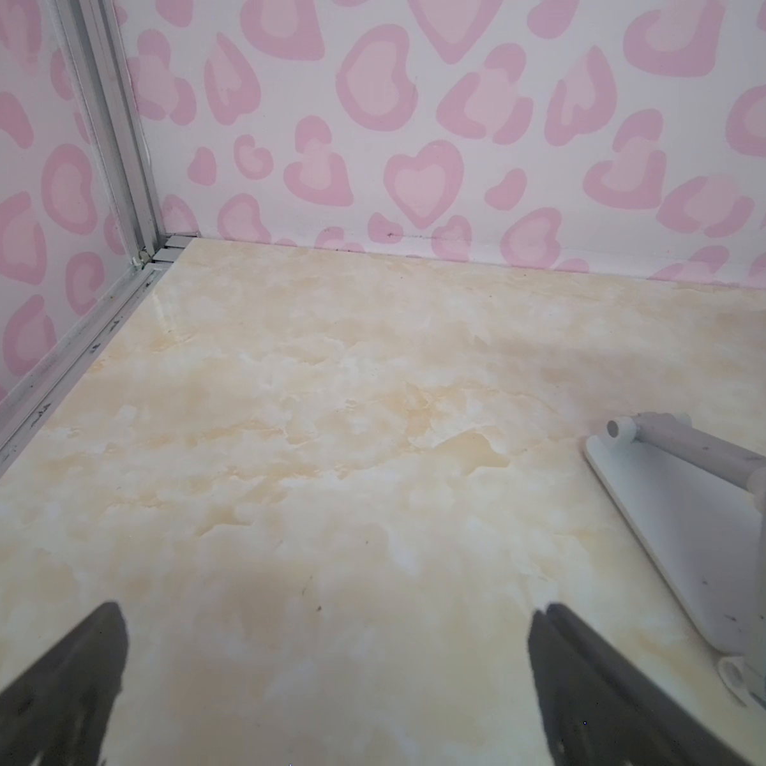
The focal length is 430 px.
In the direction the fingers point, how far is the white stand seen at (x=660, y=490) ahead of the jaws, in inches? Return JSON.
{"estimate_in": 4.6}
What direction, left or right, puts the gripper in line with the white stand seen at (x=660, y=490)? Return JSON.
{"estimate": "right"}
